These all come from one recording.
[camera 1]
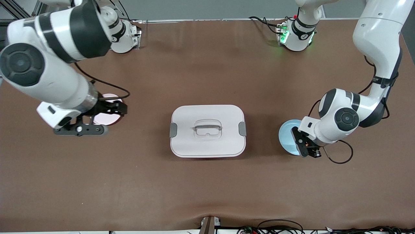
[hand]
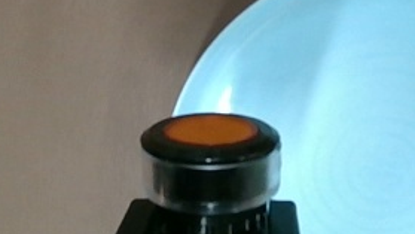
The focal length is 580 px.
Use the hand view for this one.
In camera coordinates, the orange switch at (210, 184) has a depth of 129 mm.
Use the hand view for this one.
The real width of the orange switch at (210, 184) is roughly 31 mm.
